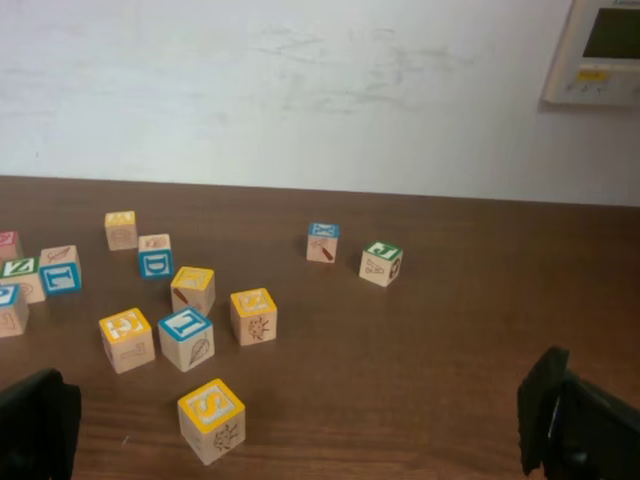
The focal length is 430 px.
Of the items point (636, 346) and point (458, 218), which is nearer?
point (636, 346)

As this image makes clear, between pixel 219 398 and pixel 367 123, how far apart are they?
440 millimetres

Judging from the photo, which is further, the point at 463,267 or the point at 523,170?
the point at 523,170

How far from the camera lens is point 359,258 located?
0.48 metres

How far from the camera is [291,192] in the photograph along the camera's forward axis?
2.051 feet

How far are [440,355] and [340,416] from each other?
10.9 centimetres

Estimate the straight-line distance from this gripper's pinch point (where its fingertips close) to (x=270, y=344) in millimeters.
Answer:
264

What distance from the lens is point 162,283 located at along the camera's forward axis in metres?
0.41

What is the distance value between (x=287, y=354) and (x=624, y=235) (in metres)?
0.49

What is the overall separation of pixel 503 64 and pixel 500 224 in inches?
7.98

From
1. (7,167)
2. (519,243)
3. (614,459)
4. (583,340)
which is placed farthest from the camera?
(7,167)

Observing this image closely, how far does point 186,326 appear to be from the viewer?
314 millimetres

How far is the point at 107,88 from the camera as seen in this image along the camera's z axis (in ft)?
1.79

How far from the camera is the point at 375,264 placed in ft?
1.42

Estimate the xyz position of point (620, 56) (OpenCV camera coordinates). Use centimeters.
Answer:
(36.8, -22.6, 56.6)

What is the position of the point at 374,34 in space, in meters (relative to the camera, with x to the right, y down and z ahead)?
(0.065, -0.254, 0.539)

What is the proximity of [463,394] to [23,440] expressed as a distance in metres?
0.31

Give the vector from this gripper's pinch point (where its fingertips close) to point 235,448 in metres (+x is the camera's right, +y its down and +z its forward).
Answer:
(-0.044, 0.097, 0.173)

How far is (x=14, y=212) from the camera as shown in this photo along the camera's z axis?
1.647 feet

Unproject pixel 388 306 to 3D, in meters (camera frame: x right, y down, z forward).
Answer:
(0.063, 0.062, 0.413)

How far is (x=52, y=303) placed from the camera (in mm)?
366

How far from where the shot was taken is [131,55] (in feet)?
1.74

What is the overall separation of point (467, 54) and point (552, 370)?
555mm

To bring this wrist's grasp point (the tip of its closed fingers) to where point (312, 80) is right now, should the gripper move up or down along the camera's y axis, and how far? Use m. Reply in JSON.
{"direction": "up", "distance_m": 0.241}

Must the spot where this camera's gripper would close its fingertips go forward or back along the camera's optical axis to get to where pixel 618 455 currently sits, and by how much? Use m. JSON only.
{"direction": "back", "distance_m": 0.026}

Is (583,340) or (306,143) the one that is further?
(306,143)

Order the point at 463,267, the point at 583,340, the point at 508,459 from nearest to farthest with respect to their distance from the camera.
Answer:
the point at 508,459
the point at 583,340
the point at 463,267
